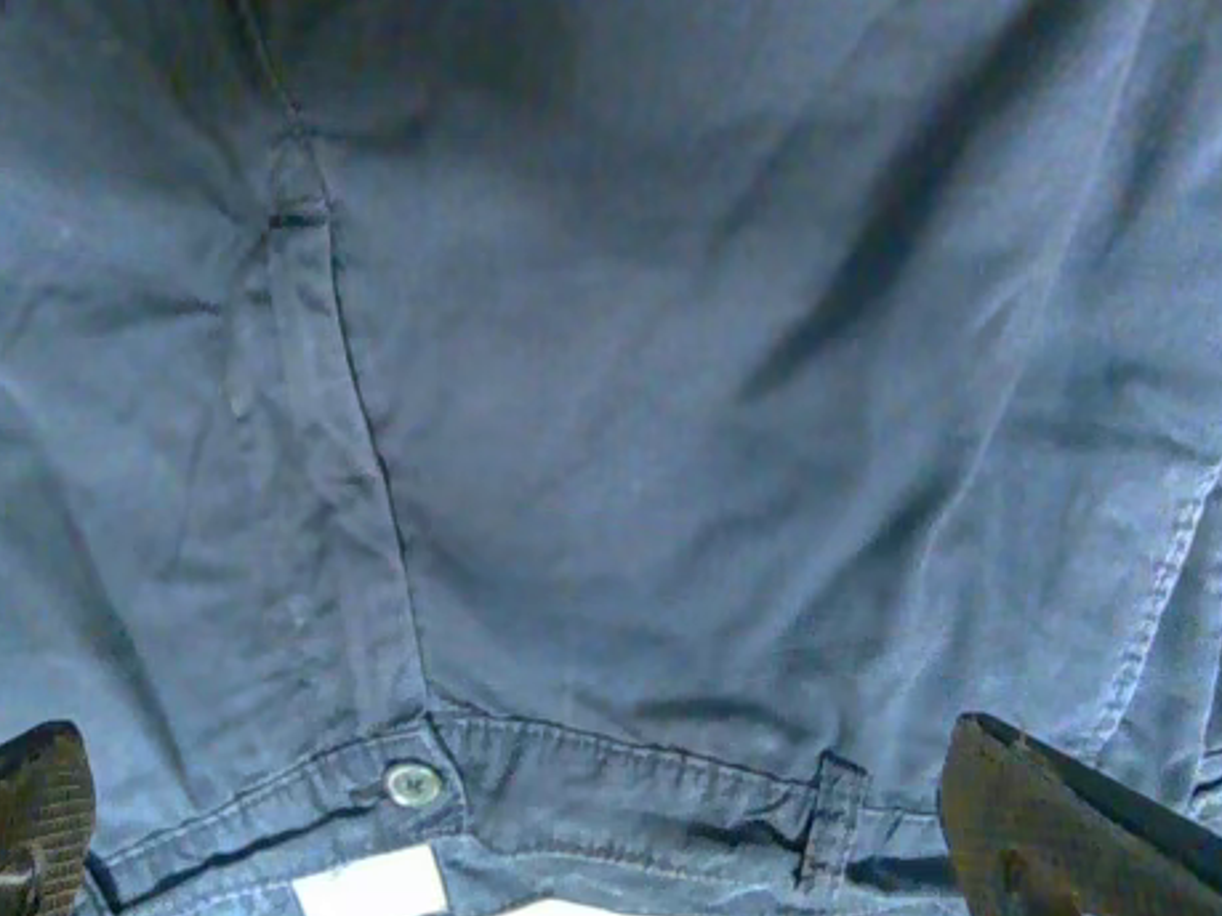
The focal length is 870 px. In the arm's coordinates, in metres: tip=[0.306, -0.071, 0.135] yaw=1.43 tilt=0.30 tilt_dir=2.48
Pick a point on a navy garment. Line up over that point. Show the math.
Navy garment: pixel (589, 400)
Going straight down, the gripper lands at: (432, 522)
Gap right in the picture ~ 0.039 m
Gap up in the picture ~ 0.032 m
Picture right, in the arm's axes = (cos(yaw), sin(yaw)) = (cos(1.43), sin(1.43)) = (0.140, 0.990)
Picture up, in the arm's axes = (-sin(yaw), cos(yaw)) = (-0.990, 0.140)
Move = gap right * picture right + gap up * picture up = 0.039 * (0.140, 0.990) + 0.032 * (-0.990, 0.140) = (-0.026, 0.043) m
Target = tip + move = (0.306, -0.071) + (-0.026, 0.043) = (0.280, -0.028) m
Length of the move = sqrt((-0.026)**2 + 0.043**2) = 0.050 m
Lined up to begin with (within 0.02 m)? 0.050 >= 0.02, so no
